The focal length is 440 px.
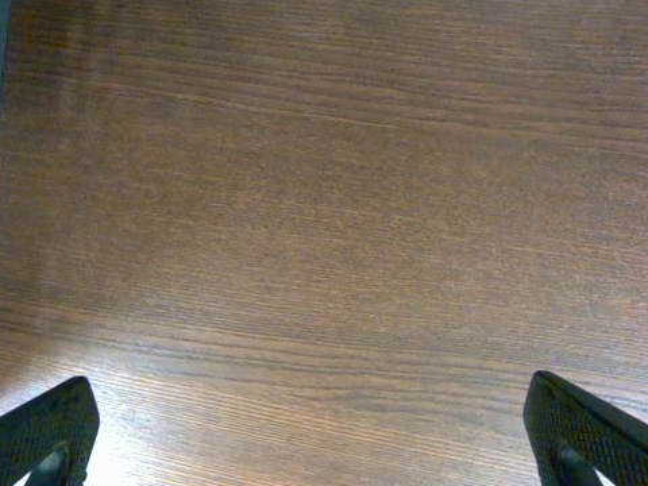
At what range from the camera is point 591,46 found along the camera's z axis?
255 mm

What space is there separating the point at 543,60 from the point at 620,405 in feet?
0.667

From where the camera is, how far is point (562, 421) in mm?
83

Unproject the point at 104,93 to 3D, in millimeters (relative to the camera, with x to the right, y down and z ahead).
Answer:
(-146, -99, 287)

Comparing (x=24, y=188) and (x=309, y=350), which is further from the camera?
(x=24, y=188)

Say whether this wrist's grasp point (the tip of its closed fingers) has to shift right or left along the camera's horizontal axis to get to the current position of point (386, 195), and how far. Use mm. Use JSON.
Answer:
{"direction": "right", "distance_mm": 41}

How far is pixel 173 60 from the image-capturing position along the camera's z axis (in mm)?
282

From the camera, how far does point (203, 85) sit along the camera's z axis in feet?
0.917

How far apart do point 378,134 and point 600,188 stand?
0.131 metres

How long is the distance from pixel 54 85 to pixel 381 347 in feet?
0.906

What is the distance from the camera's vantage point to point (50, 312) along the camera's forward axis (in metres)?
0.287

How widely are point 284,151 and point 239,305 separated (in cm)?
10.0

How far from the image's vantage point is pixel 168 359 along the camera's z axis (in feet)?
0.910

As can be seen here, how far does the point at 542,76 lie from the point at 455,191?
8.4cm

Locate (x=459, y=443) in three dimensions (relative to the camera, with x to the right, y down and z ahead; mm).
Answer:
(79, 118, 257)

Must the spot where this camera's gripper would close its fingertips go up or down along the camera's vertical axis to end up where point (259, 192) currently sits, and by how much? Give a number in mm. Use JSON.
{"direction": "up", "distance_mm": 65}

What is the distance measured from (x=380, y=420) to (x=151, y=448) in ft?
0.483

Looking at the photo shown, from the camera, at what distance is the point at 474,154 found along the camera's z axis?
0.856ft

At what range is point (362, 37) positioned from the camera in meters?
0.270

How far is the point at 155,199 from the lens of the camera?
11.05 inches

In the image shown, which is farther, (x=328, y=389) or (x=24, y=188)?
(x=24, y=188)

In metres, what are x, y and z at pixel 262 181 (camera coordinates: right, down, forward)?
(-0.039, -0.038, 0.274)

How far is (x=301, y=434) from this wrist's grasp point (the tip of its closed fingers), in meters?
0.192

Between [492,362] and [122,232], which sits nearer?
[492,362]

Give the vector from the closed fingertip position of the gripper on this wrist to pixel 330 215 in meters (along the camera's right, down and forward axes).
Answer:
(0.007, -0.051, 0.174)
